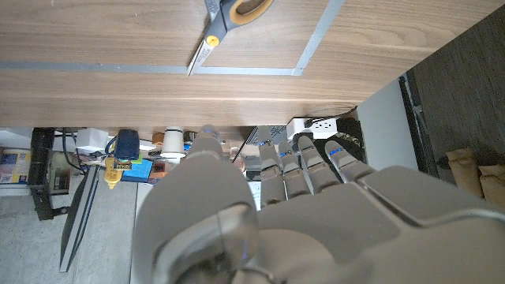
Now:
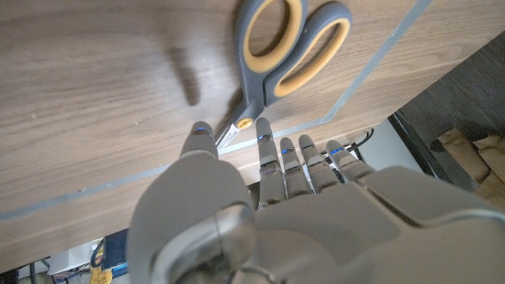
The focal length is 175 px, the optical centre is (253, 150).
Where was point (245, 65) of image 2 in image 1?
out of view
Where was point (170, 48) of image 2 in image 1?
out of view
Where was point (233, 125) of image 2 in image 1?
[204, 41]
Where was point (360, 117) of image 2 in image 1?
[334, 83]
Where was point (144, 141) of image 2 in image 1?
[142, 34]
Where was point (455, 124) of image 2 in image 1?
[471, 144]
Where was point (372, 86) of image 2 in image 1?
[334, 48]
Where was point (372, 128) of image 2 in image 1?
[354, 104]
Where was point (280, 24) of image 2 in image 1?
out of view
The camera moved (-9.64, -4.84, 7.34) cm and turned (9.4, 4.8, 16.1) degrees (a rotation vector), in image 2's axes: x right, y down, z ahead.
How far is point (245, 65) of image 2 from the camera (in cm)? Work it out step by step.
In image 1: out of view, so can't triangulate
Depth ≈ 11.6 cm
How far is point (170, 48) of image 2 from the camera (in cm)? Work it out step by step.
In image 1: out of view, so can't triangulate
Depth ≈ 10.2 cm
